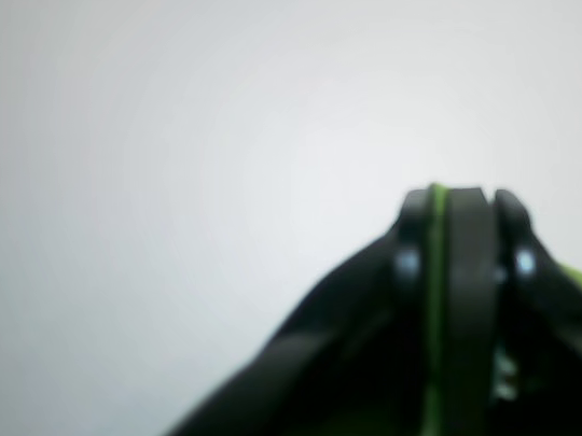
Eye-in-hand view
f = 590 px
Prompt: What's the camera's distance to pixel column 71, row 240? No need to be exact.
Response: Approximately 15 cm.

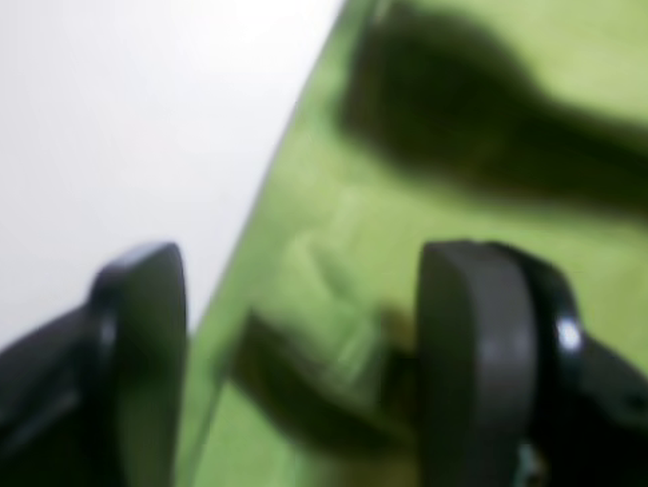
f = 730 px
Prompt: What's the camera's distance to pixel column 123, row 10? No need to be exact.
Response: Approximately 15 cm.

